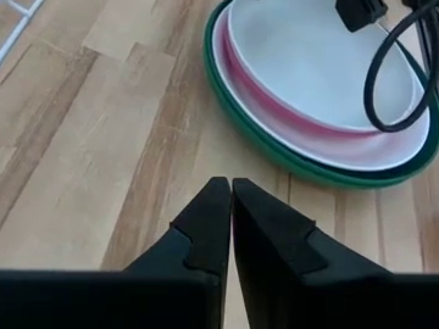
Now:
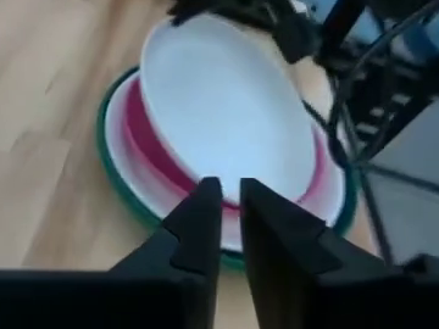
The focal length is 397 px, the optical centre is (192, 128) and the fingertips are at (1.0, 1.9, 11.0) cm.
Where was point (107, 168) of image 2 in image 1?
[214, 79]
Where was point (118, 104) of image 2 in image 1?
[218, 35]
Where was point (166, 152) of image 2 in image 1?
[256, 85]
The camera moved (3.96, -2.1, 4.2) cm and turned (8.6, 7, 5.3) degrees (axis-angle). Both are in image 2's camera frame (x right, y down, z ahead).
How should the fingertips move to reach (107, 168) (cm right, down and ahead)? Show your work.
Match in image 1: (214, 79)
Lens distortion: small
With the camera's turn undone = (214, 79) rotated by (-8.6, -7, -5.3) degrees = (164, 139)
Disparity in x = 164 − 107 = 57 px
Pixels from centre = 164 − 192 = -28 px
Depth = (focal length × move right − pixels from centre × move ahead) / disparity = (397 × 3.96 − (-28) × 4.2) / 57 = (1572.12 − (-117.6)) / 57 = 1689.72 / 57 = 29.6 cm
Right of the camera = (x − centre x) × depth / focal length = (107 − 192) × 29.6 / 397 = -6.3 cm
Down from the camera = (y − centre y) × depth / focal length = (168 − 128) × 29.6 / 397 = 3.0 cm
Offset = (right, down, depth) − fingertips = (-6.3, 3.0, 29.6) − (1.0, 1.9, 11.0) = (-7.3, 1.1, 18.6) cm
If I closed now, would that point be between the fingertips? no
